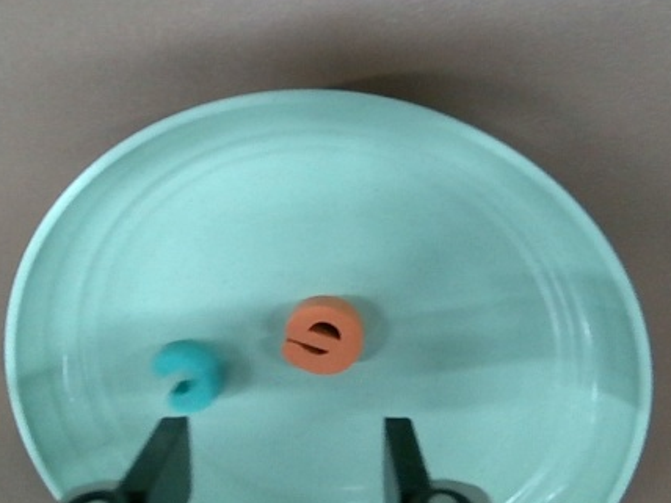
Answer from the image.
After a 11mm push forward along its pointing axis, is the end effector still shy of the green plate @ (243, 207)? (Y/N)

Y

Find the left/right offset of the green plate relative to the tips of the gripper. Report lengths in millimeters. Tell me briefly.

Around 14mm to the left.

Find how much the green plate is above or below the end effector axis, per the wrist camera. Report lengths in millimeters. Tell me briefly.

A correction of 64mm up.

